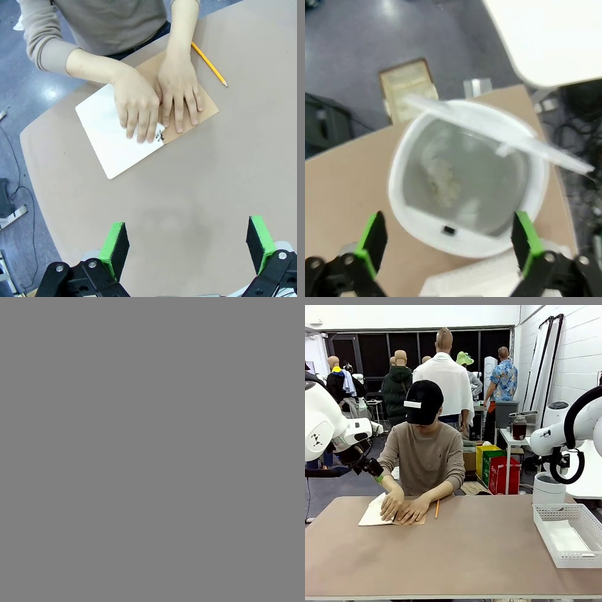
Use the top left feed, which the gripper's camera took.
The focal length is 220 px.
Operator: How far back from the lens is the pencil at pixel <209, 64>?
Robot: The pencil at pixel <209, 64> has a depth from the camera of 47.2 centimetres.
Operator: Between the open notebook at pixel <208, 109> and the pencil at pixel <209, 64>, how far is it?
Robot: Measured in 3D, the distance from the pencil at pixel <209, 64> to the open notebook at pixel <208, 109> is 11.1 centimetres.
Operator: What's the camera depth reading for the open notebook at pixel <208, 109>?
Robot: The distance from the camera to the open notebook at pixel <208, 109> comes out to 45.7 centimetres.
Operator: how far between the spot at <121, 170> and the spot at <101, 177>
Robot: Measured in 3D, the distance from the spot at <121, 170> to the spot at <101, 177> is 5.2 centimetres.
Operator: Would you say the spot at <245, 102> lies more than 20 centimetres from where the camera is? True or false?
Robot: True
